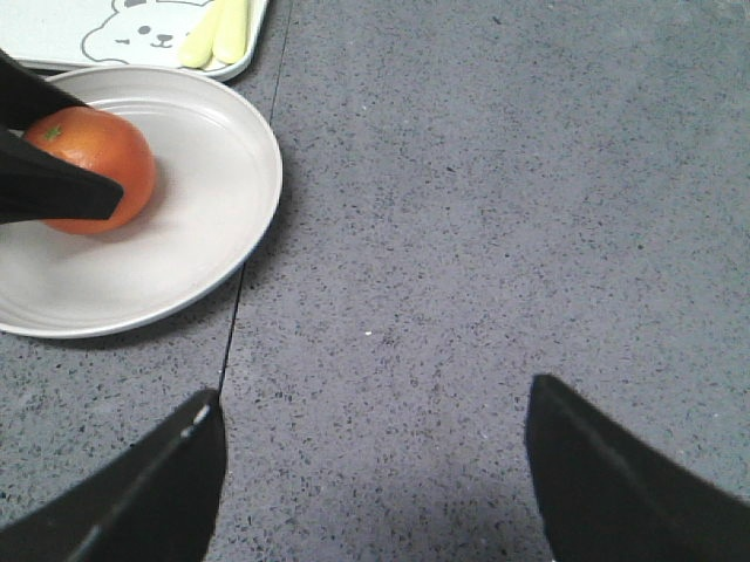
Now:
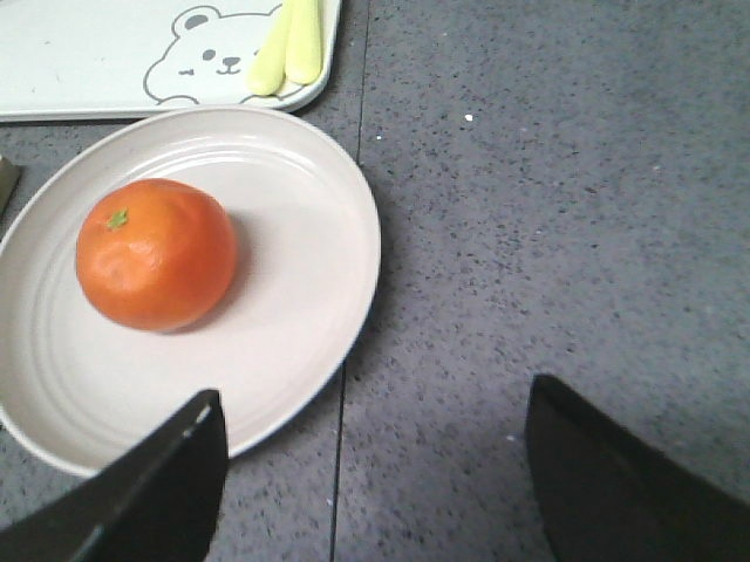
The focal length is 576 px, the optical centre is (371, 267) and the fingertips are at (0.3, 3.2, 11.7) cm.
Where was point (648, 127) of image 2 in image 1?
[498, 130]
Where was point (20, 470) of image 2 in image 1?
out of view
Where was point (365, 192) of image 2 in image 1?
[274, 148]
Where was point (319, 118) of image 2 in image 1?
[239, 91]
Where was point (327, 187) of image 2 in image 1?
[241, 143]
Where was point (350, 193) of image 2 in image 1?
[261, 149]
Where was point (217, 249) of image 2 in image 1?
[140, 169]
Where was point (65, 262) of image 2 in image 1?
out of view
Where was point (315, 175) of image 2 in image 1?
[232, 132]
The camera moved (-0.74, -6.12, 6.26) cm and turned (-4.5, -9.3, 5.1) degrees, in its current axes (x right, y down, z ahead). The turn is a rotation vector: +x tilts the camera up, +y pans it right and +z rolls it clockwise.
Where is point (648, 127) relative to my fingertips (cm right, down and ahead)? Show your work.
Same point in image 1: (498, 130)
Lens distortion: small
Corrected for the turn = (498, 130) rotated by (4.5, 9.3, -5.1) degrees = (589, 57)
Shift in y = 57 − 127 = -70 px
Pixels from centre = 57 − 267 = -210 px
Depth = (focal length × move down − pixels from centre × move ahead) / shift = (576 × (-6.12) − (-210) × 6.26) / (-70) = (-3525.12 − (-1314.6)) / (-70) = -2210.52 / (-70) = 31.6 cm
Right of the camera = (x − centre x) × depth / focal length = (648 − 371) × 31.6 / 576 = 15.2 cm
Down from the camera = (y − centre y) × depth / focal length = (127 − 267) × 31.6 / 576 = -7.7 cm
Offset = (right, down, depth) − fingertips = (15.2, -7.7, 31.6) − (0.3, 3.2, 11.7) = (14.9, -10.9, 19.9) cm
Would closing now pinch that exact spot? no
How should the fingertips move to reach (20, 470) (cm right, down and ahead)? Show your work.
Same point in image 1: out of view, so can't triangulate
Depth ≈ 27.0 cm
Right of the camera ≈ -16.3 cm
Down from the camera ≈ 9.4 cm
Offset = (right, down, depth) − fingertips = (-16.3, 9.4, 27.0) − (0.3, 3.2, 11.7) = (-16.6, 6.2, 15.3) cm
Would closing now pinch that exact spot? no
